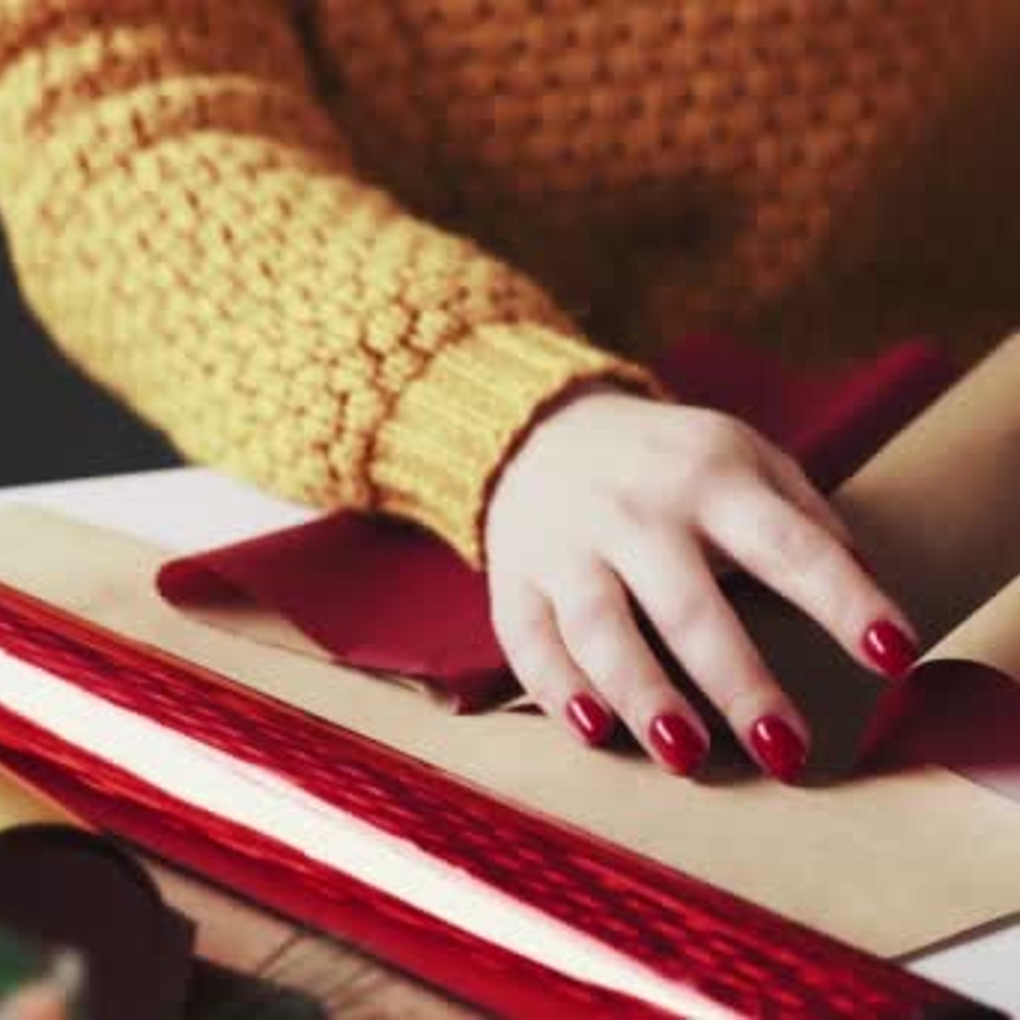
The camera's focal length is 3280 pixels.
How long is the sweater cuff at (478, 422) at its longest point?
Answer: Roughly 91mm.
